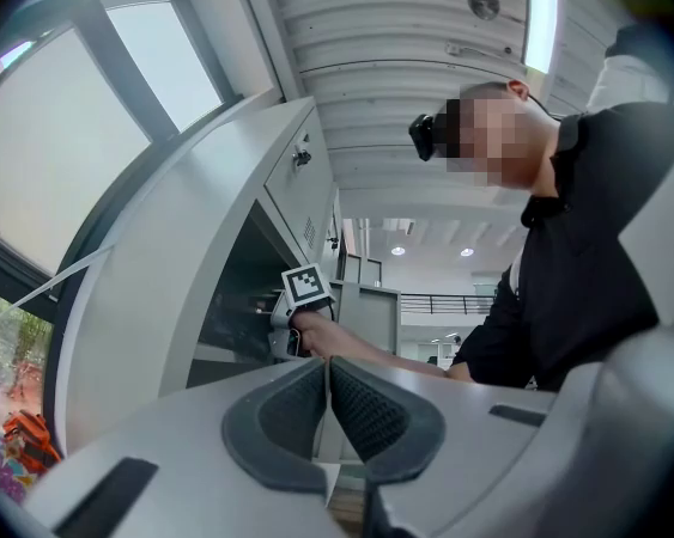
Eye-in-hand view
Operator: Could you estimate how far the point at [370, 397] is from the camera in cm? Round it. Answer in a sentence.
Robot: The depth is 7 cm.
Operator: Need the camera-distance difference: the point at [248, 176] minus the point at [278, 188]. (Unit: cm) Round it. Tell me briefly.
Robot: Roughly -8 cm.
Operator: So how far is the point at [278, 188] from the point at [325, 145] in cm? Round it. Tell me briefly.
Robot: 41 cm
